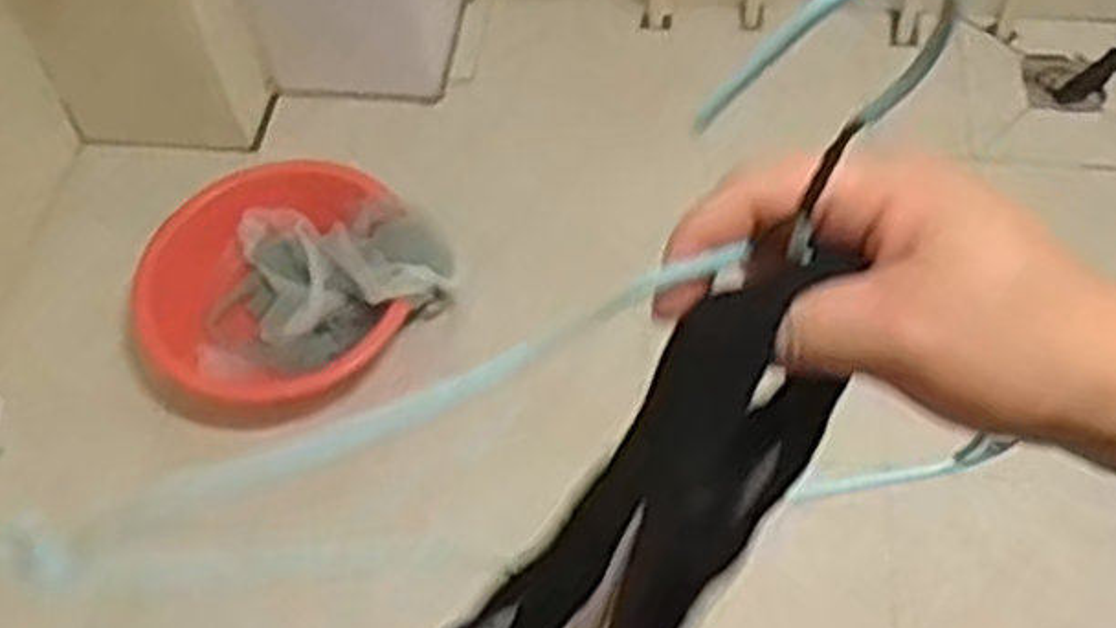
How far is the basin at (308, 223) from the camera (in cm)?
156.9
